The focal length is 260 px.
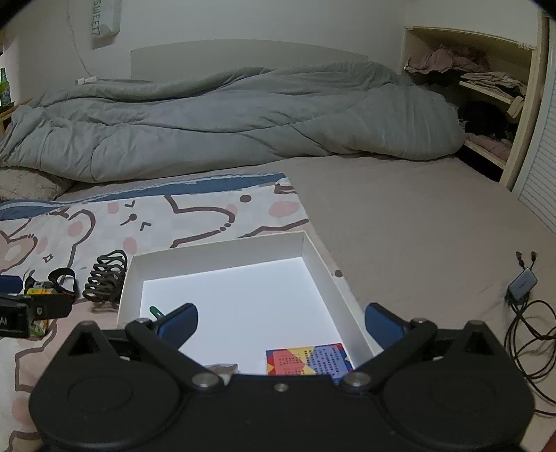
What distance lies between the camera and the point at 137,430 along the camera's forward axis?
1.35 inches

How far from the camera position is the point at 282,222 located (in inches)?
19.27

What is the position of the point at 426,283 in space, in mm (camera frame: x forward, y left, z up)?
(401, -250, -74)

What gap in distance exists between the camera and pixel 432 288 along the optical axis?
39.3 centimetres

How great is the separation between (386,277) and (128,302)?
40.1cm

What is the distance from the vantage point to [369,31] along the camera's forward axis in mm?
961

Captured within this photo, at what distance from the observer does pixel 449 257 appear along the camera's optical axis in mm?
456

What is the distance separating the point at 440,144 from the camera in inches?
32.97

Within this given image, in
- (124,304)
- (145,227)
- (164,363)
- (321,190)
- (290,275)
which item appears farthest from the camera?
(321,190)

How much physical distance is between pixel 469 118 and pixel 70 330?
1.572 metres

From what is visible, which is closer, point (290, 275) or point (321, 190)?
point (290, 275)

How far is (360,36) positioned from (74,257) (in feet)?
4.848

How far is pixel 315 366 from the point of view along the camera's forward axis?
0.812ft

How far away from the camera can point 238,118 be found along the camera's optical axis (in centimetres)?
69.0

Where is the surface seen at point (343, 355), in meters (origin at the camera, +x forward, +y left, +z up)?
(0.264, -0.066, -0.126)

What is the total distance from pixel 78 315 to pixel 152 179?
46.8cm

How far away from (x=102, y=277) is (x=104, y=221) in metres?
0.201

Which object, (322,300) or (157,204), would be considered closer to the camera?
(322,300)

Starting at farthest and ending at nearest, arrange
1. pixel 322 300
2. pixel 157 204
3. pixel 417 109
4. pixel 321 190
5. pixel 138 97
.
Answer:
pixel 417 109
pixel 138 97
pixel 321 190
pixel 157 204
pixel 322 300

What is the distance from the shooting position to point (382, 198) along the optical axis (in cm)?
61.8

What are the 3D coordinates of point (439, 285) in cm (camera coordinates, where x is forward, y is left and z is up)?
(39.7, -27.8, -7.8)

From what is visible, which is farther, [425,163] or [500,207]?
[425,163]

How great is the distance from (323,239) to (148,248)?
12.84 inches
